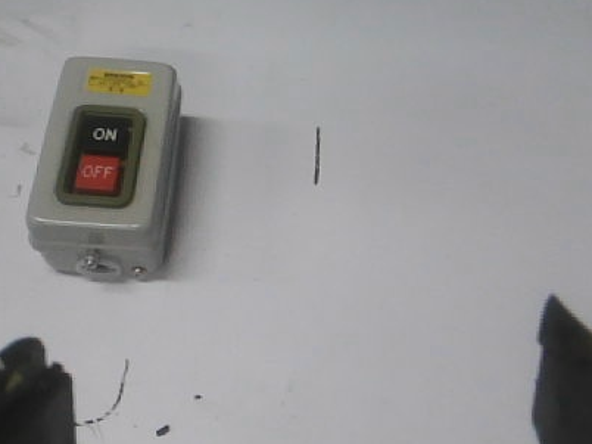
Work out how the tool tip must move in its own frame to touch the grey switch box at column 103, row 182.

left 8.4 centimetres / down 3.9 centimetres / forward 20.0 centimetres

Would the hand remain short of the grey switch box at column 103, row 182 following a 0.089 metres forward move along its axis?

yes

